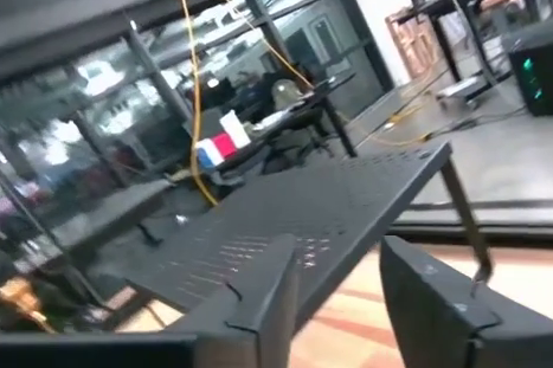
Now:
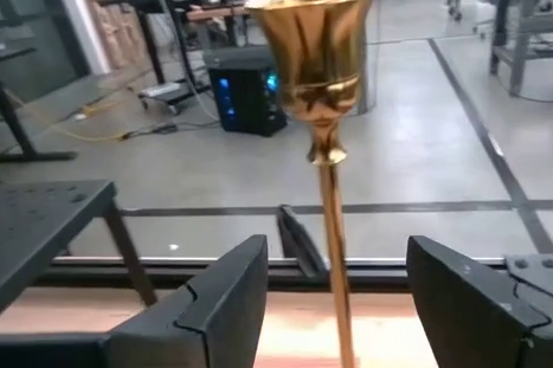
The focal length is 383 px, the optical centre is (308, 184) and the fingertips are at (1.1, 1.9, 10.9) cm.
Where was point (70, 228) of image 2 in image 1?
[420, 179]
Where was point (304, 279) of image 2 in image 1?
out of view
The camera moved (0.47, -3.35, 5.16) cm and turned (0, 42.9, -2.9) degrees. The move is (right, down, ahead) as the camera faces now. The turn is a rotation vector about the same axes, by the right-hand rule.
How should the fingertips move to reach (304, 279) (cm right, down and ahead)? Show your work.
In image 1: out of view, so can't triangulate
Depth by eye ≈ 32.9 cm
Right of the camera = (x - centre x) * depth / focal length = (304 - 308) * 32.9 / 383 = -0.3 cm
Down from the camera = (y - centre y) * depth / focal length = (279 - 184) * 32.9 / 383 = 8.2 cm
Offset = (right, down, depth) - fingertips = (-0.3, 8.2, 32.9) - (1.1, 1.9, 10.9) = (-1.4, 6.3, 22.0) cm
Between the fingers? no
